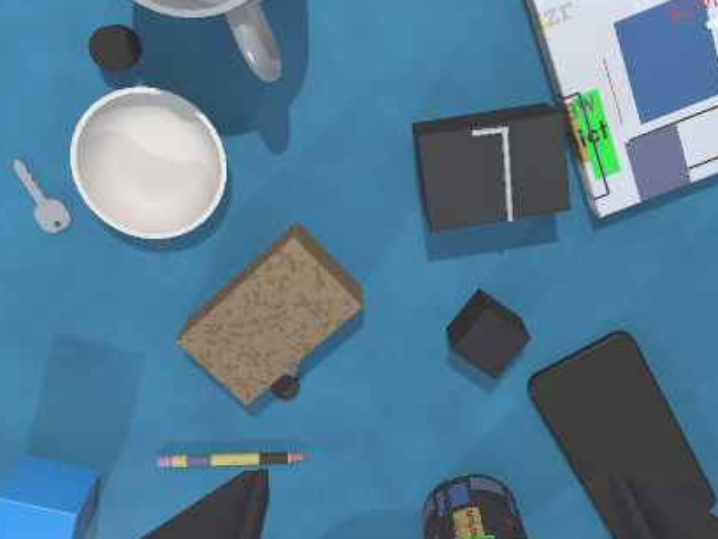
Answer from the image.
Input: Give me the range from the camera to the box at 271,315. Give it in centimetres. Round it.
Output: 47 centimetres
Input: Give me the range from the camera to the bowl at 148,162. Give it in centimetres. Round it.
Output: 48 centimetres
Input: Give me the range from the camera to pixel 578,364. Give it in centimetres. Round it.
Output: 52 centimetres
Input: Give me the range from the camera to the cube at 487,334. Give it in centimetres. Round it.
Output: 48 centimetres
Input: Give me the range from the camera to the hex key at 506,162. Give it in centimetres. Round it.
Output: 43 centimetres
